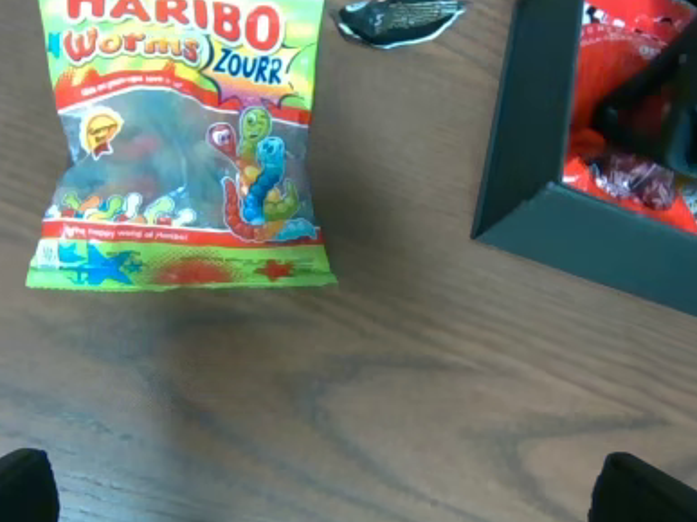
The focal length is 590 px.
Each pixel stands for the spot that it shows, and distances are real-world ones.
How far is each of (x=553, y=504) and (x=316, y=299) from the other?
0.16 metres

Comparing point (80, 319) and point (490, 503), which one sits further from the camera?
point (490, 503)

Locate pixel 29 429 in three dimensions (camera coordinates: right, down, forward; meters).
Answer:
(-0.144, 0.076, 0.254)

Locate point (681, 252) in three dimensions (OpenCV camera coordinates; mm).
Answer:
(163, -4, 294)

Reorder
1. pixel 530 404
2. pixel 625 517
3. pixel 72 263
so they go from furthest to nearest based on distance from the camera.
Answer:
pixel 530 404 > pixel 72 263 > pixel 625 517

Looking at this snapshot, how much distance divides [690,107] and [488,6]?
197 millimetres

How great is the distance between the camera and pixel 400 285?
321mm

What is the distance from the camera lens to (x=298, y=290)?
1.001 ft

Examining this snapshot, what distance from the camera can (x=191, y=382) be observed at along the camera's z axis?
0.28 metres

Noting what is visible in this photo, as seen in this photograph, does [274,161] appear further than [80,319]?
Yes

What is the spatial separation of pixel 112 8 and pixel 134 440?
0.672 ft

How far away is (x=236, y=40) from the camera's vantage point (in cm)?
30.2

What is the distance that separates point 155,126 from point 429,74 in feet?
0.58

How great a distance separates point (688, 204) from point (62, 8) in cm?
34.3

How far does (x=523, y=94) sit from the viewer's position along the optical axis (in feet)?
1.12

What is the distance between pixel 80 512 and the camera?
0.820 feet

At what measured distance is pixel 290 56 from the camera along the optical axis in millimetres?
307

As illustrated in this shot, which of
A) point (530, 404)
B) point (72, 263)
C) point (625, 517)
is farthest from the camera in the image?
point (530, 404)

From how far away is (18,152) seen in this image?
11.36 inches

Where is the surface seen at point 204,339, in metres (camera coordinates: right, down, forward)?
(-0.072, 0.039, 0.286)

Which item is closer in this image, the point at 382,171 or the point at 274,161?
the point at 274,161

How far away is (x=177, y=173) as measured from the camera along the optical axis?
0.880 feet

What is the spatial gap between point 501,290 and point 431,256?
4.5 cm
